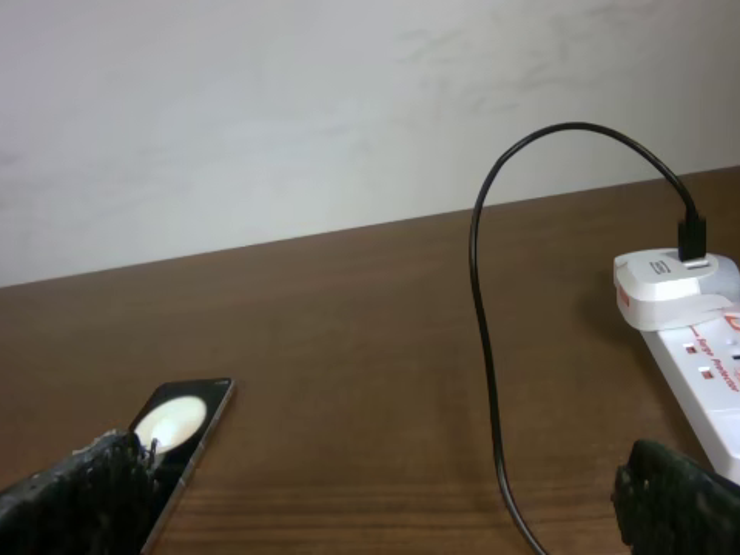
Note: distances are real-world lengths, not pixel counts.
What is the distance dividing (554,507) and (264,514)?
166mm

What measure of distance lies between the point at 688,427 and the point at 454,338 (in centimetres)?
17.3

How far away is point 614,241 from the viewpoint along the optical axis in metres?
0.474

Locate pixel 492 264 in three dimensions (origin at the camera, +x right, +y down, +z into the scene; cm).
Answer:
(12.1, -1.3, 48.9)

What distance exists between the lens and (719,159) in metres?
0.556

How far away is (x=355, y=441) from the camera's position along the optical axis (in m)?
0.332

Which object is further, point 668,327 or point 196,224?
point 196,224

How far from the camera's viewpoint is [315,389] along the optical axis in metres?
0.387

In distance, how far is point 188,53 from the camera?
55.4 centimetres

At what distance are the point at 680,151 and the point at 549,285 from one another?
278mm

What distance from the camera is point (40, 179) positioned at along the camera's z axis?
64.8cm

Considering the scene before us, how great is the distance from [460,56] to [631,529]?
52.3 centimetres

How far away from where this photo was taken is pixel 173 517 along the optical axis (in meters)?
0.314

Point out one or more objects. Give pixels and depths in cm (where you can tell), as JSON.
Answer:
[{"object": "cable", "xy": [483, 322]}, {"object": "plug", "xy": [676, 284], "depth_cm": 30.4}]

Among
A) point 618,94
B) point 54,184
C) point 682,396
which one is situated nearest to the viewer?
point 682,396

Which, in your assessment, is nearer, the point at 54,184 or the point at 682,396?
the point at 682,396

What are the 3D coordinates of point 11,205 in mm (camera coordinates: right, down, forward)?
(-472, -95, 672)

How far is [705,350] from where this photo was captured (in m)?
0.289
